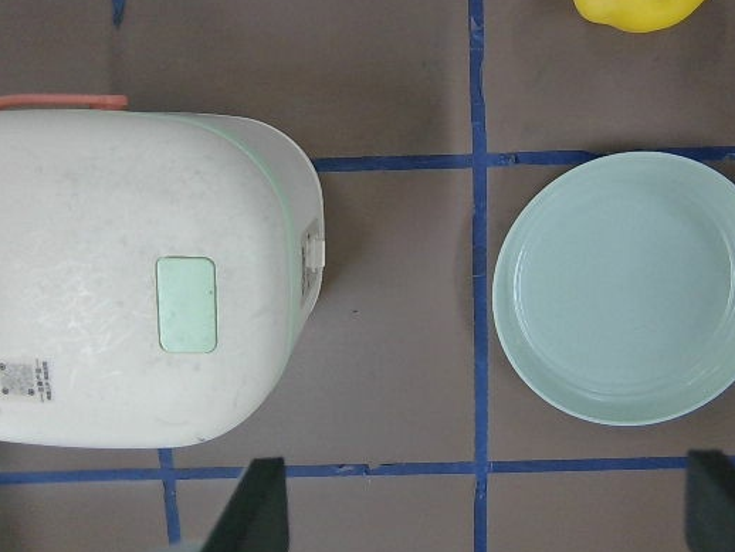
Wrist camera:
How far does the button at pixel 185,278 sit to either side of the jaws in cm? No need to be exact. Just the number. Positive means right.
-12

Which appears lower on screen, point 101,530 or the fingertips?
point 101,530

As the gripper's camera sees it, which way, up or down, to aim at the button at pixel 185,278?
up

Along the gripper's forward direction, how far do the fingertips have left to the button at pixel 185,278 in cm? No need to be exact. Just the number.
14

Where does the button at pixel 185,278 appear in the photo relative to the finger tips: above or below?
above

